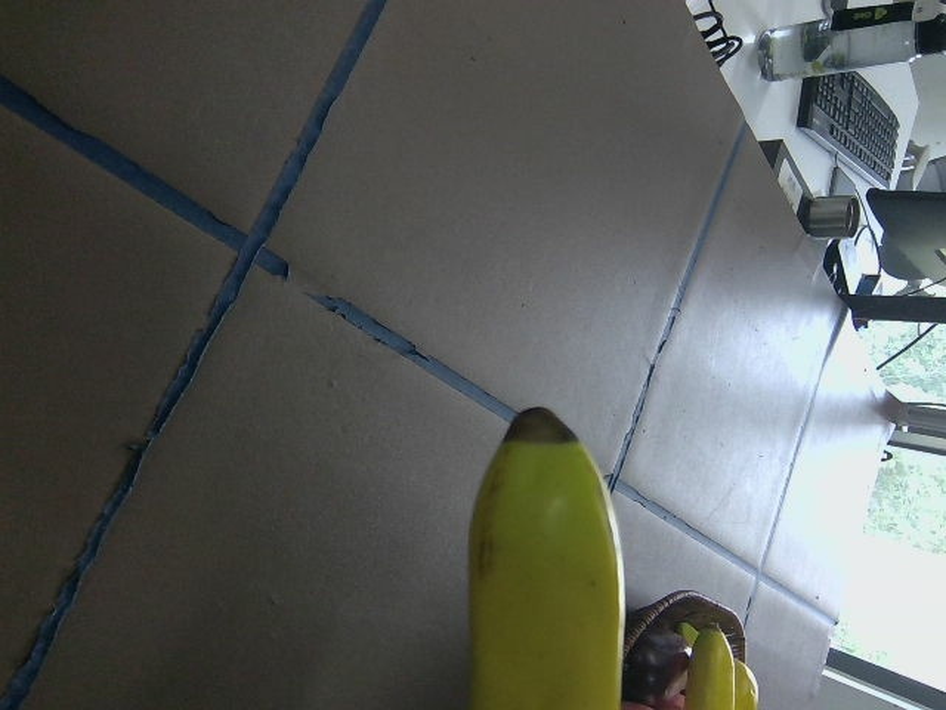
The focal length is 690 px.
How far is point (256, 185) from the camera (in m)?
0.350
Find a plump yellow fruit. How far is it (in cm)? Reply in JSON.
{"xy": [547, 576], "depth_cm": 15.0}
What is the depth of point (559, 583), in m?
0.150
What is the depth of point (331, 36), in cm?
36.9
